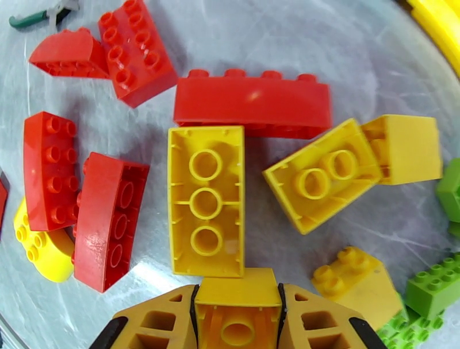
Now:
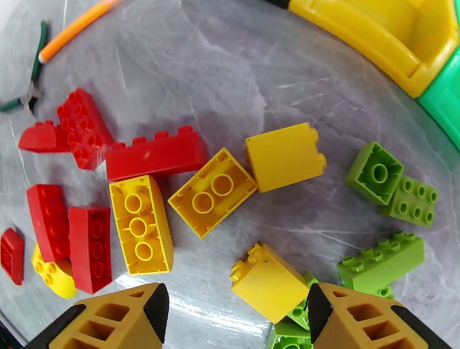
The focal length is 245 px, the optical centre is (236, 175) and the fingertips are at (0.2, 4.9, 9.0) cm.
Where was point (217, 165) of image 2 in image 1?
[340, 137]
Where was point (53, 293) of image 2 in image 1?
[36, 270]
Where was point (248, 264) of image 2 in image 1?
[344, 272]
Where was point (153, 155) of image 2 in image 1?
[264, 98]
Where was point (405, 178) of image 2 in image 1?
out of view
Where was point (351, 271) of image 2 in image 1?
[428, 288]
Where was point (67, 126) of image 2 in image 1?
[112, 37]
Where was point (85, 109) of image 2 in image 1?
[145, 22]
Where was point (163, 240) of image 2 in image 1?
[244, 228]
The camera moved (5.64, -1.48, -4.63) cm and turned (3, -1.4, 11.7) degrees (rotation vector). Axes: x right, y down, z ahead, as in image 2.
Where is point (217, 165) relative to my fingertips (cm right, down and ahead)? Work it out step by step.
Match in image 1: (340, 137)
Lens distortion: small
Without the rotation = (340, 137) rotated by (-3, 1.4, -11.7) degrees = (338, 129)
Shift in x = 338 - 217 = 121 px
Pixels from centre = 338 - 236 = 102 px
Depth = (focal length × move right - pixels from centre × move ahead) / shift = (245 × 5.64 - 102 × (-4.63)) / 121 = (1381.8 - (-472.26)) / 121 = 1854.06 / 121 = 15.3 cm
Right of the camera = (x - centre x) × depth / focal length = (217 - 236) × 15.3 / 245 = -1.2 cm
Down from the camera = (y - centre y) × depth / focal length = (165 - 175) × 15.3 / 245 = -0.6 cm
From the fingertips = (right, down, depth) - fingertips = (-1.2, -0.6, 15.3) - (0.2, 4.9, 9.0) = (-1.4, -5.5, 6.3) cm
Would the fingertips close on that exact spot? no
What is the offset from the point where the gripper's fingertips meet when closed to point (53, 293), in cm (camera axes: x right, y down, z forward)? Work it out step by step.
Match in image 1: (36, 270)
Lens distortion: too large to triangulate
Depth by eye ≈ 16.8 cm
Right of the camera ≈ -19.0 cm
Down from the camera ≈ 12.2 cm
From the fingertips = (right, down, depth) - fingertips = (-19.0, 12.2, 16.8) - (0.2, 4.9, 9.0) = (-19.2, 7.3, 7.8) cm
Would the fingertips close on that exact spot? no
